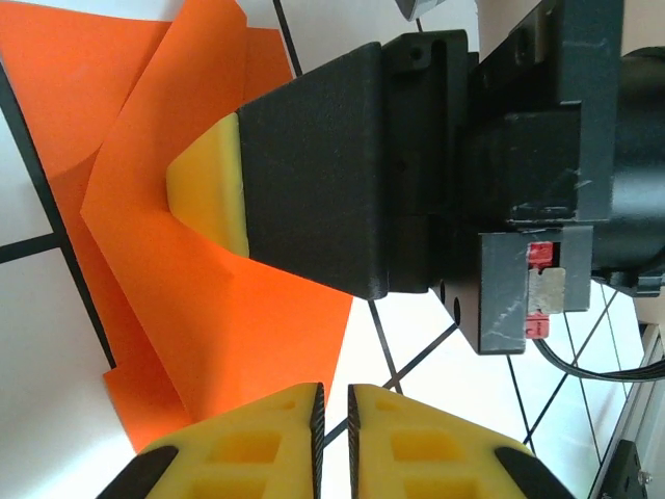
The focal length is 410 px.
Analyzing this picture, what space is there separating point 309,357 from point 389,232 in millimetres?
75

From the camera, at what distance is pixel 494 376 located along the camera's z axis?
0.244 m

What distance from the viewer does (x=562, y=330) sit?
320 mm

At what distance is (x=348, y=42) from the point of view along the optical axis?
0.187 metres

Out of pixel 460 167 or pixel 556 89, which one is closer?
pixel 556 89

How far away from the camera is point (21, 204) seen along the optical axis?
0.334ft

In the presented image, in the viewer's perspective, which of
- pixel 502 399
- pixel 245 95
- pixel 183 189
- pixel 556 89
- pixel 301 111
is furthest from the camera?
pixel 502 399

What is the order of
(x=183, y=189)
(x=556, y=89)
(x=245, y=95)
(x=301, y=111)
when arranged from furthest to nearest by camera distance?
(x=245, y=95) → (x=183, y=189) → (x=301, y=111) → (x=556, y=89)

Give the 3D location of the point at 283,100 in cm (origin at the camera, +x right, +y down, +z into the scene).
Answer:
(-1.1, -3.4, 9.3)

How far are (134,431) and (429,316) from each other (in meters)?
0.142

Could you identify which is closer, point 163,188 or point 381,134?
point 381,134

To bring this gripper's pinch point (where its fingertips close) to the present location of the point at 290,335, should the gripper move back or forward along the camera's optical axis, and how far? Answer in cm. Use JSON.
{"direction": "forward", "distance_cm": 5.8}

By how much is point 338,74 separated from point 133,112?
0.067 meters

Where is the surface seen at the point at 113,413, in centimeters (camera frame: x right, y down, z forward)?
(-5.9, 4.4, 11.1)

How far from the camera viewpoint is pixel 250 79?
0.495 feet

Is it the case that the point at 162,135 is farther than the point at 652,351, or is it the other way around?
the point at 652,351

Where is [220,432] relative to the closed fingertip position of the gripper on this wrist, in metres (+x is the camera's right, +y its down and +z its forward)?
(-0.020, -0.003, -0.024)

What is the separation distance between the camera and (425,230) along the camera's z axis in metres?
0.100

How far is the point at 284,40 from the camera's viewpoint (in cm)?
16.3

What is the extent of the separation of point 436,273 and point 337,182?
34 millimetres

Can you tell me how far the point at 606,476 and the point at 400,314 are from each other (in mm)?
305

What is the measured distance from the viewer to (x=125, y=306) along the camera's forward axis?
0.115 meters

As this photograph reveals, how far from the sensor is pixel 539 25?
70 mm

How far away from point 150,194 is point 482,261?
9.6cm

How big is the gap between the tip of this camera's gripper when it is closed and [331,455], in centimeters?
7.9

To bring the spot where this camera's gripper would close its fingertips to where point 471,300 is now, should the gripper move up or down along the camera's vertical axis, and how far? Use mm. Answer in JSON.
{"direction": "up", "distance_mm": 25}

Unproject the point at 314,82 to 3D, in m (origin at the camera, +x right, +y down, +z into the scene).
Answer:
(-0.004, -0.038, 0.092)
